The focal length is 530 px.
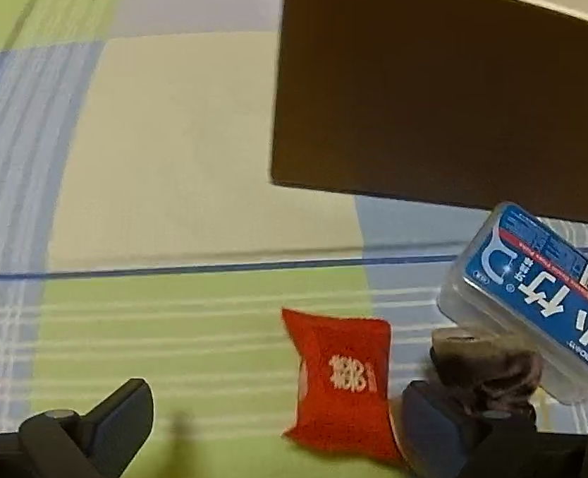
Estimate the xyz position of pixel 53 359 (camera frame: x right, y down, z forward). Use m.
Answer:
(-0.100, 0.049, 0.199)

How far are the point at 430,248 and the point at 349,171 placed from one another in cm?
5.3

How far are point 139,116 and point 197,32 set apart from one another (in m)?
0.08

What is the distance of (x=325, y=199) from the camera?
25.4 centimetres

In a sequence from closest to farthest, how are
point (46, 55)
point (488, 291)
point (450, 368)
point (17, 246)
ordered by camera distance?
point (450, 368) < point (488, 291) < point (17, 246) < point (46, 55)

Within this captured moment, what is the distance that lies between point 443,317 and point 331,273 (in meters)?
0.05

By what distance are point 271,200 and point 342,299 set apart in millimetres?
60

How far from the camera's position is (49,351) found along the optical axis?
0.657 feet

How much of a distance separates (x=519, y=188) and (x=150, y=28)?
246 millimetres

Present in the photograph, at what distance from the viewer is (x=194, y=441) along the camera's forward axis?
0.614ft

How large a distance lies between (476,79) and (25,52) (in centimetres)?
27.9

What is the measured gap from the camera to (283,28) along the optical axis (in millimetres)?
178

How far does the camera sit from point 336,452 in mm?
189

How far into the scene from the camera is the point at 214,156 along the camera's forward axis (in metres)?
0.26

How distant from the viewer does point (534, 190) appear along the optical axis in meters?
0.24

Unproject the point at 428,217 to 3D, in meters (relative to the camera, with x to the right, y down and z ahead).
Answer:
(0.066, -0.011, 0.253)

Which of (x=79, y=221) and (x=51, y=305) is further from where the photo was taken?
(x=79, y=221)

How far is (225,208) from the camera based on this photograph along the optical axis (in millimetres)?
246

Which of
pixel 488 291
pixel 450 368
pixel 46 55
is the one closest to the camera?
pixel 450 368

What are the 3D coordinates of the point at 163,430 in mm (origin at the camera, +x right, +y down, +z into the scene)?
(-50, 73, 188)

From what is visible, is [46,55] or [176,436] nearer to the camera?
[176,436]

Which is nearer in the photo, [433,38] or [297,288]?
[433,38]

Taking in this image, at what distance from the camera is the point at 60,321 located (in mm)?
208
